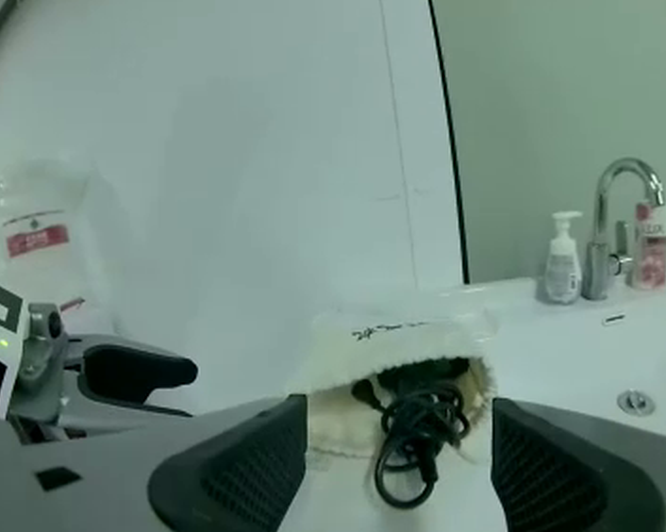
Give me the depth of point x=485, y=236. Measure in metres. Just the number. 0.606
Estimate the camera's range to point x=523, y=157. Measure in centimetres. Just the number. 54.1
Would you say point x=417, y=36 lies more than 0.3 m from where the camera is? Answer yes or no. Yes
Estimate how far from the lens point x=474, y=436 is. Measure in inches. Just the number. 8.3
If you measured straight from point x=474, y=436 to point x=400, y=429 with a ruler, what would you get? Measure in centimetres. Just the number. 6.7
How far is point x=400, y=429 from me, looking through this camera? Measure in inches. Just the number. 8.8
